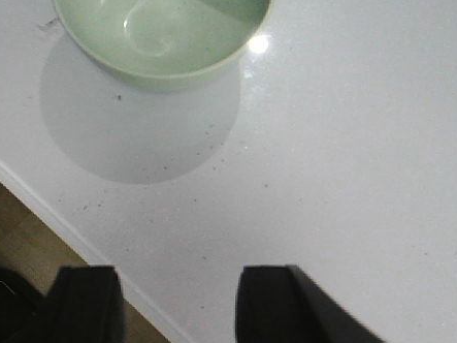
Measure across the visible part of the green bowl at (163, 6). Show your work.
True size: about 12.1 cm
Opposite edges: (57, 10), (267, 10)
Size in pixels = 267 - 57 = 210 px
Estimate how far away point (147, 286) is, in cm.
30.9
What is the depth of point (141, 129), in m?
0.340
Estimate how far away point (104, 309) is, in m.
0.095
